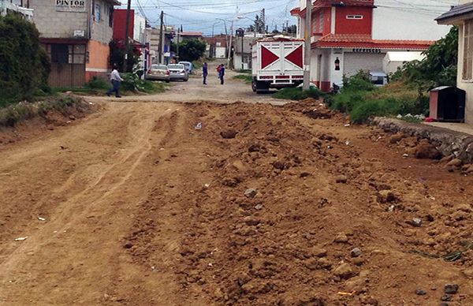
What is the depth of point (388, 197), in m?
9.102
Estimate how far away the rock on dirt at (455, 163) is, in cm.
1214.1
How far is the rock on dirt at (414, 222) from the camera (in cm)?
793.4
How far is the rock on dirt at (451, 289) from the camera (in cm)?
538.3
